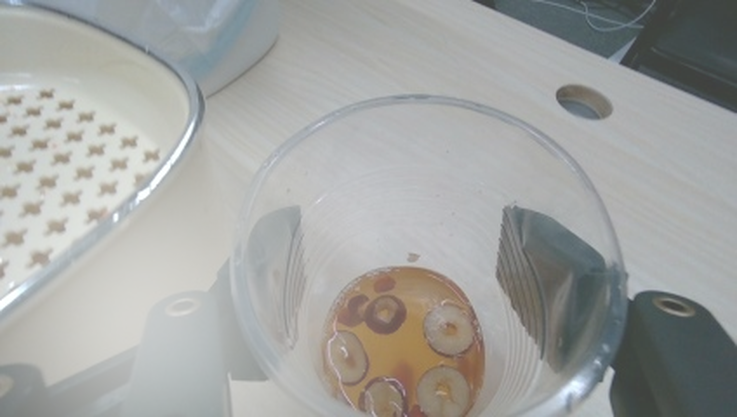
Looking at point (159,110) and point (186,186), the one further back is point (159,110).
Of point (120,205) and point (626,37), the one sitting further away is point (626,37).
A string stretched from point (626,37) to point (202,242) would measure 2.03m.
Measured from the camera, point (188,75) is 0.13m away.
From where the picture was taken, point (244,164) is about 0.28m away.
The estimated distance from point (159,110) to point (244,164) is 0.14m.
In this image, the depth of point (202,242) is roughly 0.14m.
